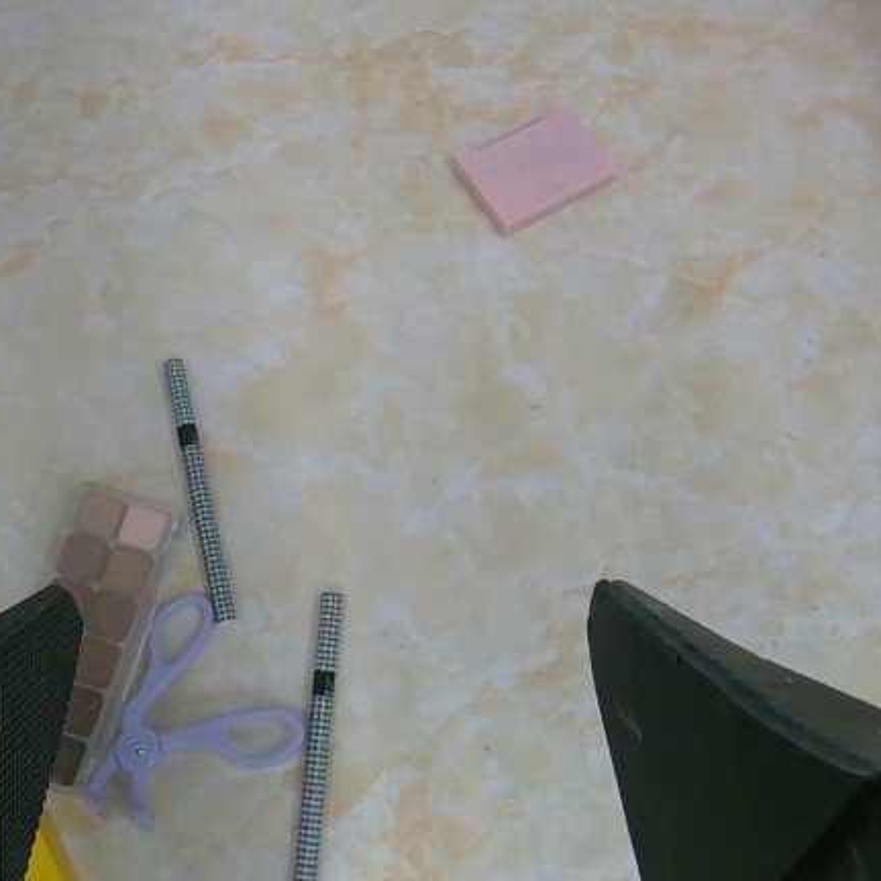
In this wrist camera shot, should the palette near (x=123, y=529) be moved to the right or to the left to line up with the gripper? right
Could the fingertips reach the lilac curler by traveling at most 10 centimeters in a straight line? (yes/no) No
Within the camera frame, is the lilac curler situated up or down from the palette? down
